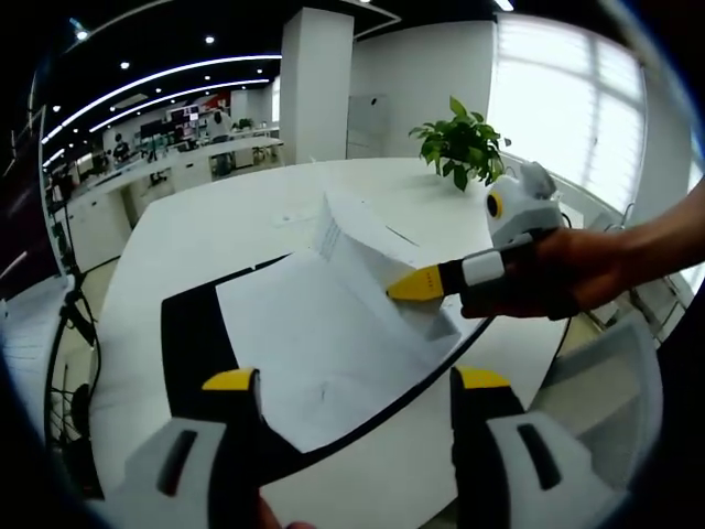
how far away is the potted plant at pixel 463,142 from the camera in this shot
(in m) ~0.720 m.
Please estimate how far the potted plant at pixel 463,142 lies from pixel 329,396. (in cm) ~89.5 cm.
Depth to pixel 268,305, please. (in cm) ~31.3 cm.
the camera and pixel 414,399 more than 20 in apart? Nope.
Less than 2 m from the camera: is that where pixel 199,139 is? Nope.
